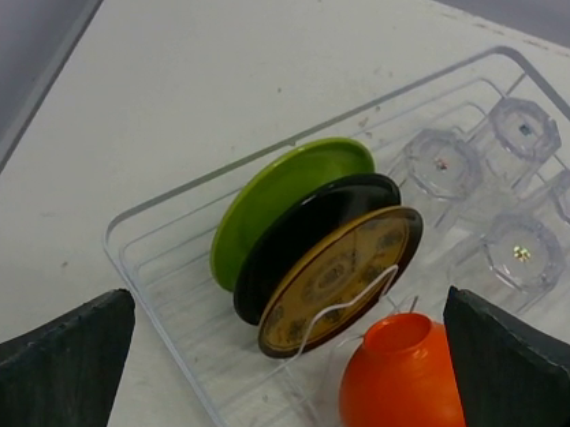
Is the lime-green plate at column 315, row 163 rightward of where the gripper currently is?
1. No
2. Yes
2. Yes
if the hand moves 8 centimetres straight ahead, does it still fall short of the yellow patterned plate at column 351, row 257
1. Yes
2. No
1. Yes
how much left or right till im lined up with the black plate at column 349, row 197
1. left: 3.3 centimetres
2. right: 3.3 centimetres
2. right: 3.3 centimetres
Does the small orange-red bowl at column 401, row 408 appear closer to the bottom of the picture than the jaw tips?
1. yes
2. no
1. yes
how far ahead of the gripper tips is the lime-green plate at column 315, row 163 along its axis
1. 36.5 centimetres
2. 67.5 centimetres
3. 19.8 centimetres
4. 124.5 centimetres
3. 19.8 centimetres
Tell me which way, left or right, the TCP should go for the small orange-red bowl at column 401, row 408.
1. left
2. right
2. right
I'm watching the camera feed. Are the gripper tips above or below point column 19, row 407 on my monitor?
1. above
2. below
1. above
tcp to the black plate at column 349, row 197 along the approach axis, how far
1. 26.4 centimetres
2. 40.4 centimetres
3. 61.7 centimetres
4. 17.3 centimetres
4. 17.3 centimetres
